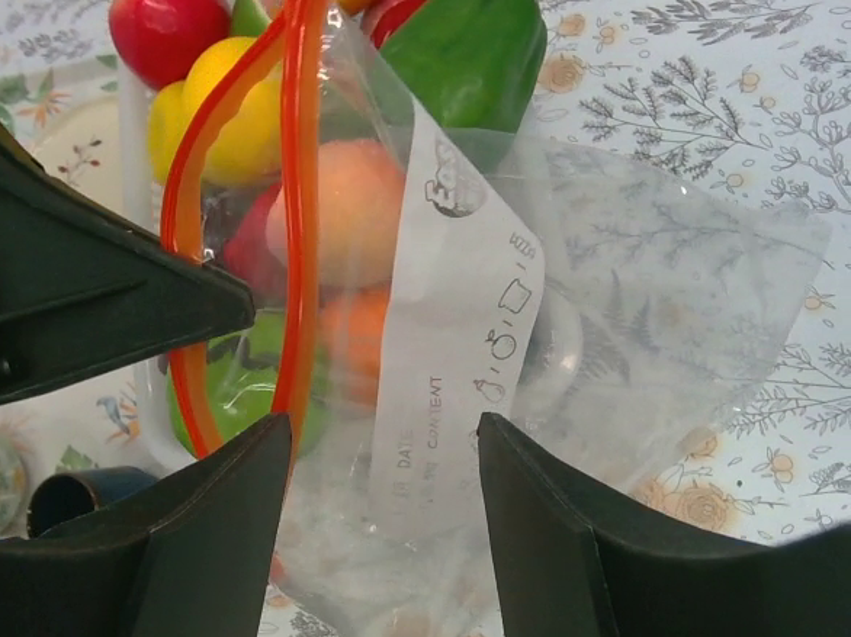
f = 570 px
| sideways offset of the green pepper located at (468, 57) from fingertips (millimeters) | 36 to the right |
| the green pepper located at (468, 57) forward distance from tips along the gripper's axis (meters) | 0.18 |
